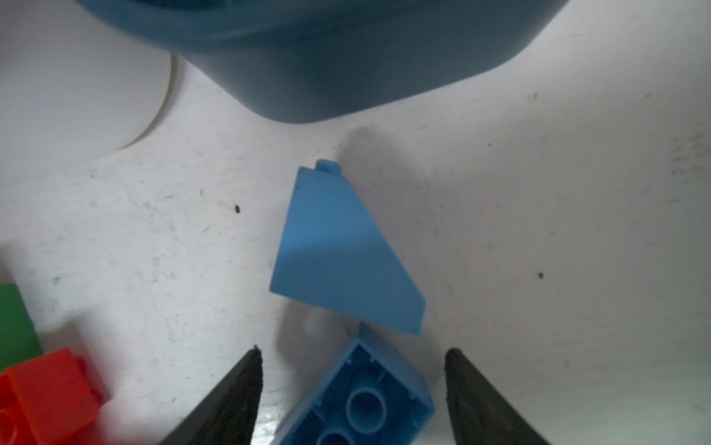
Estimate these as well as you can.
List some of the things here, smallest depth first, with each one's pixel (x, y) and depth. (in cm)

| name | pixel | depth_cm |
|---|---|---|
| blue toy brick | [332, 255] | 7.7 |
| blue toy brick | [370, 395] | 8.6 |

